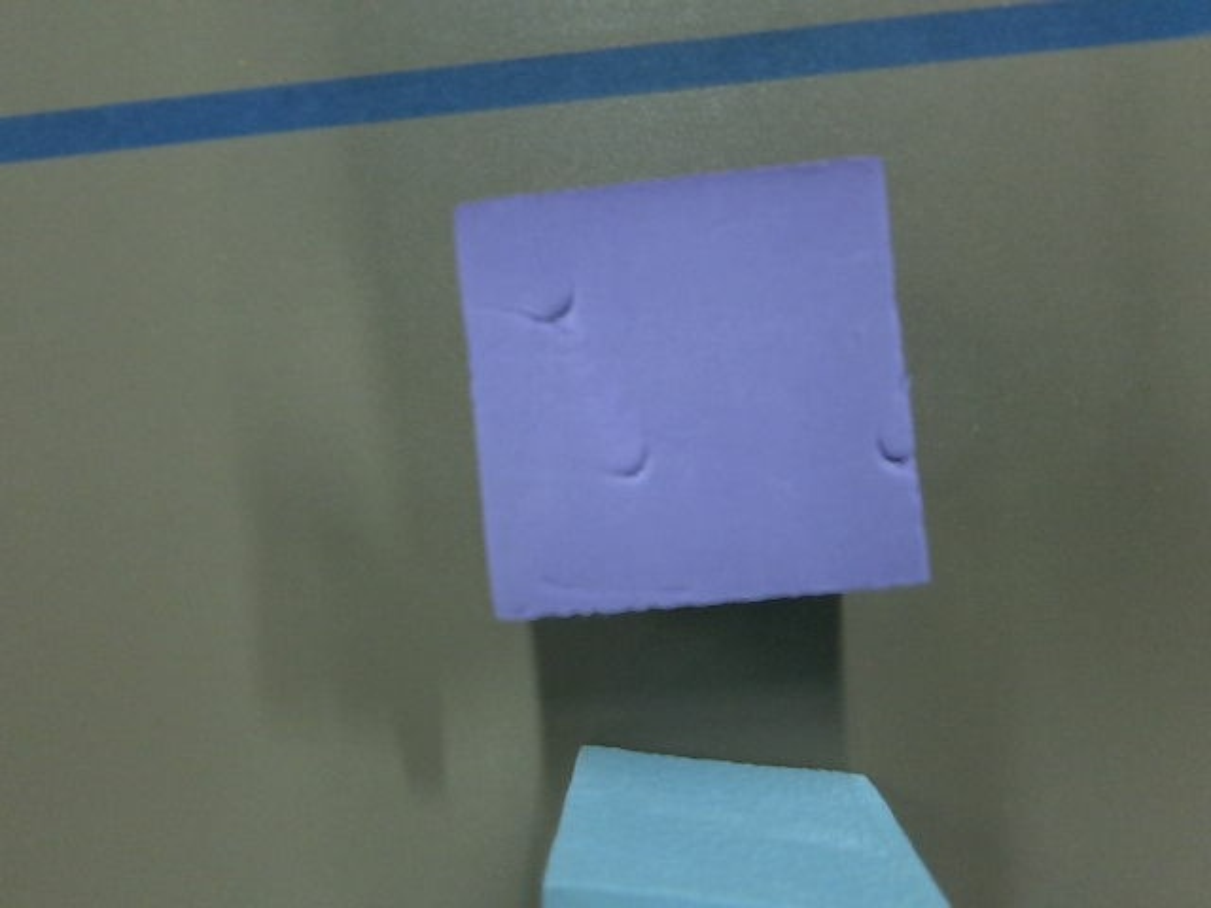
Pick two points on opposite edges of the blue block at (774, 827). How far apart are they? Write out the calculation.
Real size ~ 5.9 cm
Opposite edges: (561, 827), (899, 827)
Size in pixels = 899 - 561 = 338 px
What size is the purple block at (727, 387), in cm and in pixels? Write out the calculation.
Real size ~ 6.0 cm
Opposite edges: (475, 414), (906, 369)
Size in pixels = sqrt((906 - 475)**2 + (414 - 369)**2) = 433 px
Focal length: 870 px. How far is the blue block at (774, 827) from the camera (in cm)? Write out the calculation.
Distance = focal length * real size / size in pixels = 870 * 5.9 / 338 = 15.2 cm
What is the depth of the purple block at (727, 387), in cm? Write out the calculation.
Distance = focal length * real size / size in pixels = 870 * 6.0 / 433 = 12.1 cm
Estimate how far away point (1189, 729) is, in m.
0.176
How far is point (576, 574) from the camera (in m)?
0.122
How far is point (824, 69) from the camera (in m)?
0.181
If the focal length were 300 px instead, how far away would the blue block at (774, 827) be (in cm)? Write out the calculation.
Distance = focal length * real size / size in pixels = 300 * 5.9 / 338 = 5.2 cm
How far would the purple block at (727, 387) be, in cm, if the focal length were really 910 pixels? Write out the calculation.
Distance = focal length * real size / size in pixels = 910 * 6.0 / 433 = 12.6 cm
